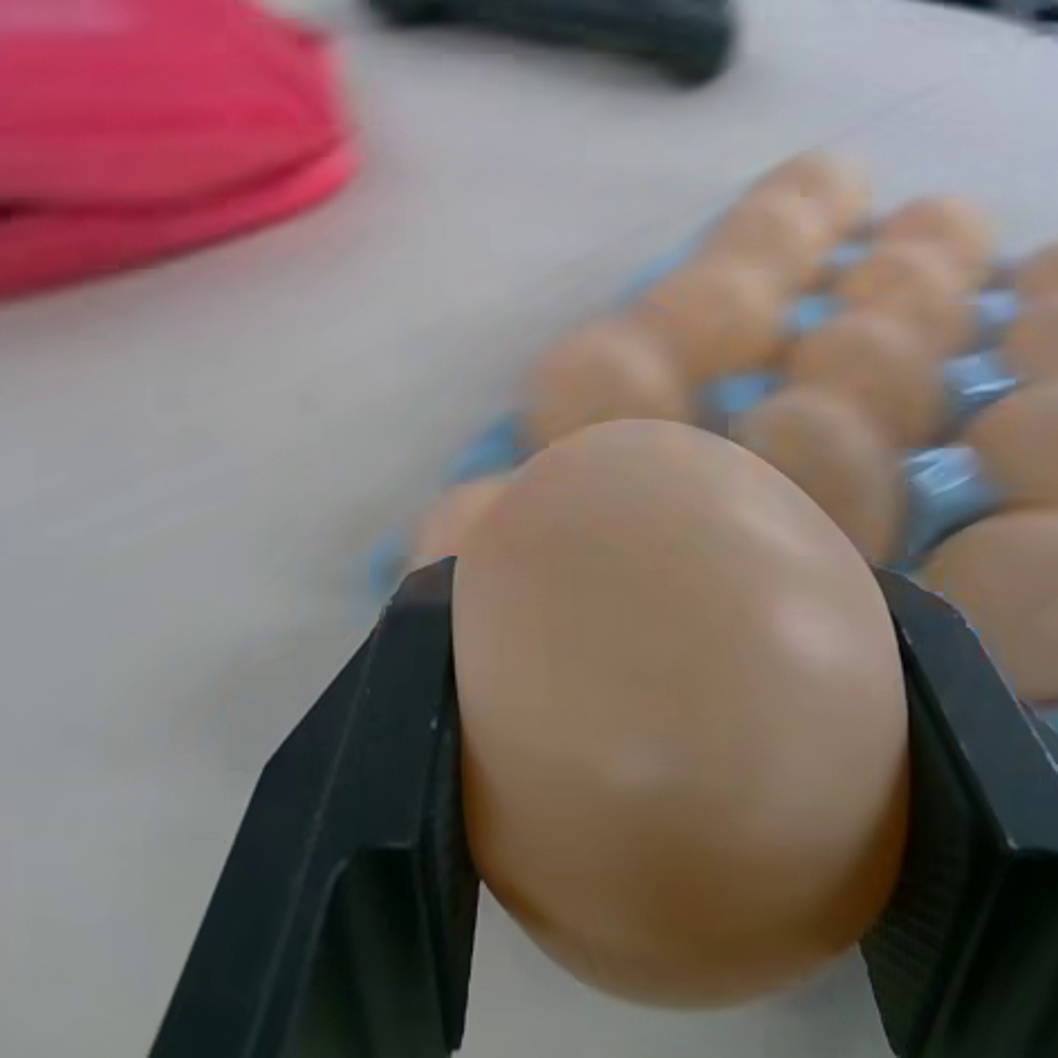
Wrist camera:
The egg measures 3 centimetres across.
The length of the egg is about 5 centimetres.
